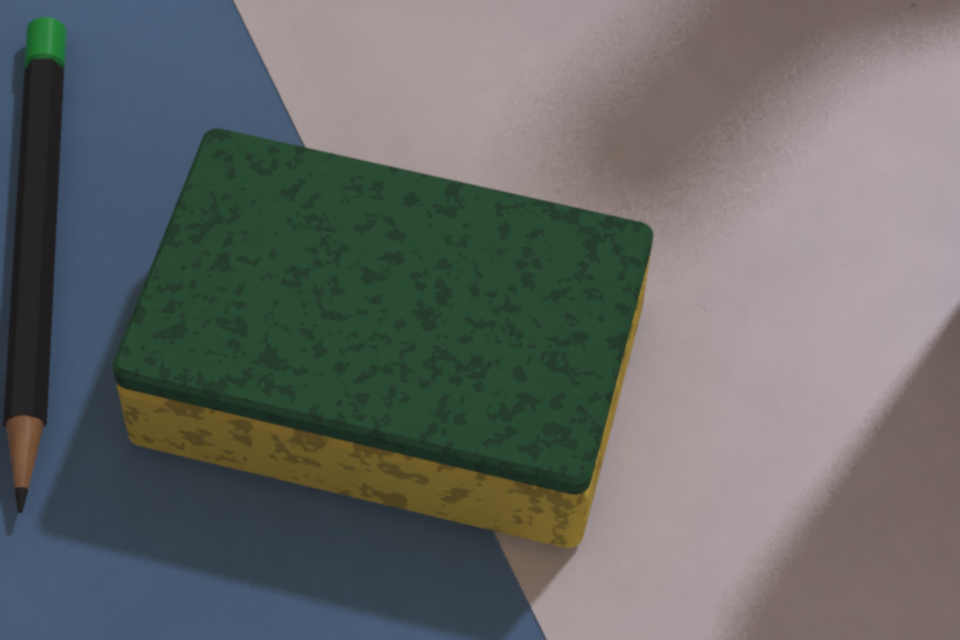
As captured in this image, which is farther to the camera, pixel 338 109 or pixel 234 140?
pixel 338 109

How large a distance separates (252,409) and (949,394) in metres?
0.136

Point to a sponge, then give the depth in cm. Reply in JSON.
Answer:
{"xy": [386, 336], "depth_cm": 41.0}

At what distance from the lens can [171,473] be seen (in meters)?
0.427

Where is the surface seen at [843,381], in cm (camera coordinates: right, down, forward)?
(7.1, 1.2, 44.0)

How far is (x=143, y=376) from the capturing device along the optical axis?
1.329 ft

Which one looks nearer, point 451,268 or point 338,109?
point 451,268

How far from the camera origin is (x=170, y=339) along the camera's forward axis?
0.409 m

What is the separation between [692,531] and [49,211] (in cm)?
14.2

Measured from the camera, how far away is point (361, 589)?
0.415m

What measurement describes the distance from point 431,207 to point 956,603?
12.1 centimetres

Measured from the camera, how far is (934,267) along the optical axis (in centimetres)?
45.5

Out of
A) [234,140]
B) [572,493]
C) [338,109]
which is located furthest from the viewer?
[338,109]

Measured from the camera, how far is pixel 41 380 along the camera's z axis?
43.0 centimetres

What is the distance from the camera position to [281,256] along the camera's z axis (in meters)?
0.419

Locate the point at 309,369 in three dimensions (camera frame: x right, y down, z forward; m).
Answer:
(-0.031, 0.009, 0.406)

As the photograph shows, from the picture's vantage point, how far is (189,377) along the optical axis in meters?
0.405

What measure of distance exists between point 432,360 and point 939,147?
0.129 metres
